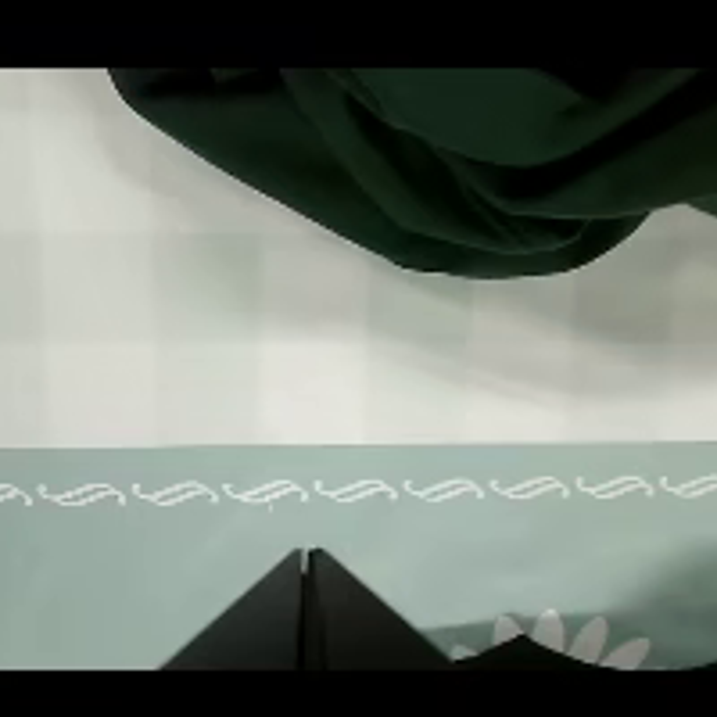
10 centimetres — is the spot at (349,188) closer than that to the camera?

no

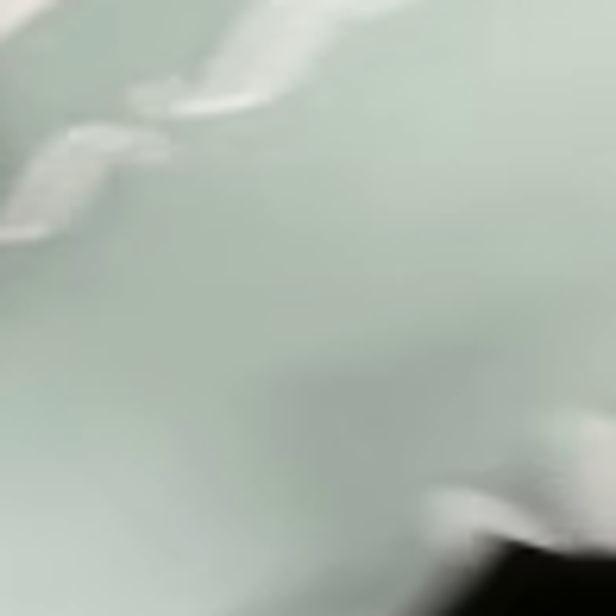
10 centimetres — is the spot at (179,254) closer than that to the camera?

no

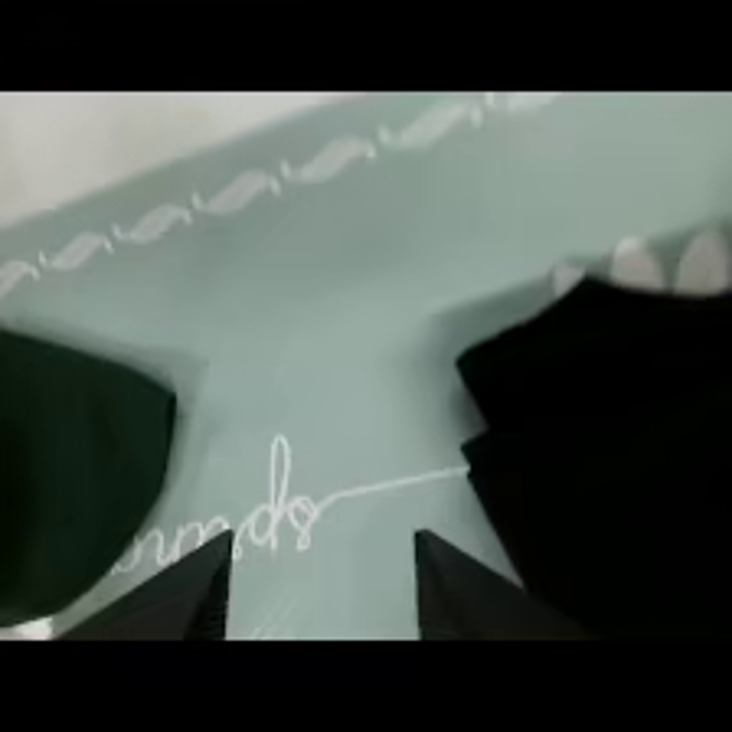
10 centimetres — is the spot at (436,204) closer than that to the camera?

no

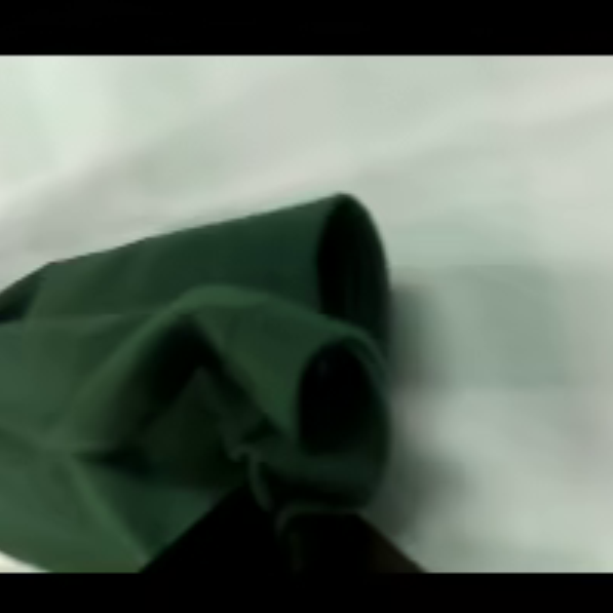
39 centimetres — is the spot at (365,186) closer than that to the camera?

yes

